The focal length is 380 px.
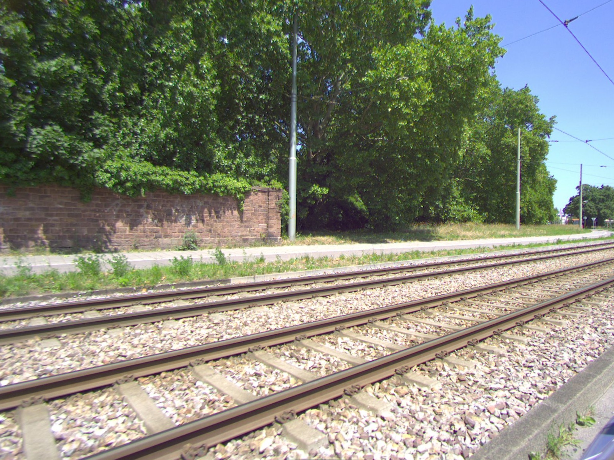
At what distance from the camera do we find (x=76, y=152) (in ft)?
37.9

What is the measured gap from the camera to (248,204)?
15203mm

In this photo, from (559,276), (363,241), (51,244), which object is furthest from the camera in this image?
(363,241)

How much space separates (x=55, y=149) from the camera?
10.7 metres

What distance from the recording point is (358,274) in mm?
9656

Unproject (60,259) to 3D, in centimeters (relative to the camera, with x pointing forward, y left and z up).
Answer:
(1057, 664, -76)

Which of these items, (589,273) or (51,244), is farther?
(51,244)

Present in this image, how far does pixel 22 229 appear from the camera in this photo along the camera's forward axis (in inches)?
441

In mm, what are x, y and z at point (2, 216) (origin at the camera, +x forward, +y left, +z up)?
(10926, 8413, 354)

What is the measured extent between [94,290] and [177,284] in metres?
1.47

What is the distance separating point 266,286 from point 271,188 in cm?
823

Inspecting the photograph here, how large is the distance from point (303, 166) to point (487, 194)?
29.0 metres

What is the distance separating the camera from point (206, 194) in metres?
14.2

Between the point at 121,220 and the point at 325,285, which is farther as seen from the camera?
the point at 121,220

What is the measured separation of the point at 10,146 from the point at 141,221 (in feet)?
12.9

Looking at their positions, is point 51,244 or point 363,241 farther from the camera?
point 363,241

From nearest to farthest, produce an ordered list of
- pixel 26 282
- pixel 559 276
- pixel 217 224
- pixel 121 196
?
pixel 26 282 → pixel 559 276 → pixel 121 196 → pixel 217 224

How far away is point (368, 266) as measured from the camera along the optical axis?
11422 mm

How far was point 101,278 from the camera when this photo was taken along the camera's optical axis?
7.71 metres

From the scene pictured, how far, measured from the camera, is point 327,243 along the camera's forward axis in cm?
1750

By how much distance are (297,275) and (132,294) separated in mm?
3916

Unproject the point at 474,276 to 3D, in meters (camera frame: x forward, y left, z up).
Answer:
(9.26, -4.15, -1.12)

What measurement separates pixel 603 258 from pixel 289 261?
13.4 m
